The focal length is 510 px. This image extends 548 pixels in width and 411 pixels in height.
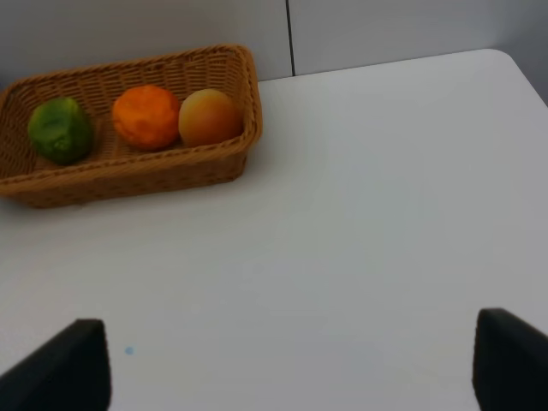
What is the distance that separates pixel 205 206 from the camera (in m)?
0.537

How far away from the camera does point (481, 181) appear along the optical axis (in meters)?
0.515

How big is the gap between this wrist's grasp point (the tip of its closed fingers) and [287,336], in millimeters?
312

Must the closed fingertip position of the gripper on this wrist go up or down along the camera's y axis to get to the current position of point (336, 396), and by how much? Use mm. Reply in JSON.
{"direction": "down", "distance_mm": 108}

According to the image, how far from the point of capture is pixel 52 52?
2.048ft

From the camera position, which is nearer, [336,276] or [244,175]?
[336,276]

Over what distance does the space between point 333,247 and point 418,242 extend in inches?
3.02

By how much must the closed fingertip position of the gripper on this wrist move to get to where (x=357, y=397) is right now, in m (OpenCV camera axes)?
(0.057, 0.108, 0.262)

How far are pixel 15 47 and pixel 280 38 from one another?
31.4cm

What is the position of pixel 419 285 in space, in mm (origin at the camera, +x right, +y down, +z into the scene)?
(125, 65, 441)

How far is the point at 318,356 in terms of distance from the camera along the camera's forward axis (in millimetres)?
407

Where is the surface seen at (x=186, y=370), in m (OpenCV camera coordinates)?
(-0.069, 0.128, 0.413)

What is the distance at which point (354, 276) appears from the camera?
0.456 m

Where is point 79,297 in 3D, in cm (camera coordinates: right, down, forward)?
(-17.7, 8.1, 47.5)

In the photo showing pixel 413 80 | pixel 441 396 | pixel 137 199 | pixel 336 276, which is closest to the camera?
pixel 441 396

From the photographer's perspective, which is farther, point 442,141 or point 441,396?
point 442,141

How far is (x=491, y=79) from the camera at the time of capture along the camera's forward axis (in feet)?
2.062

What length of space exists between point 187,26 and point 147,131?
149mm

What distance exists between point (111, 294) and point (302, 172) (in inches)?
9.02

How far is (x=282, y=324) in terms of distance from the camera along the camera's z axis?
1.415 feet

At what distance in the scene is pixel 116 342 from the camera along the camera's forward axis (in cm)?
43.8

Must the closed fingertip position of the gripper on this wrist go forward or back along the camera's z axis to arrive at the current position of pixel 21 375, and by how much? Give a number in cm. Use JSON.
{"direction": "back", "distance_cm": 2.8}

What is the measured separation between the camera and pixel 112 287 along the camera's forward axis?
0.479m

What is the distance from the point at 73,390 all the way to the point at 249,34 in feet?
1.898

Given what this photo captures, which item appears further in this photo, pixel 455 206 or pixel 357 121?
pixel 357 121

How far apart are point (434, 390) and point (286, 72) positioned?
1.438ft

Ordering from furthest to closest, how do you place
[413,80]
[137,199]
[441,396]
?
[413,80], [137,199], [441,396]
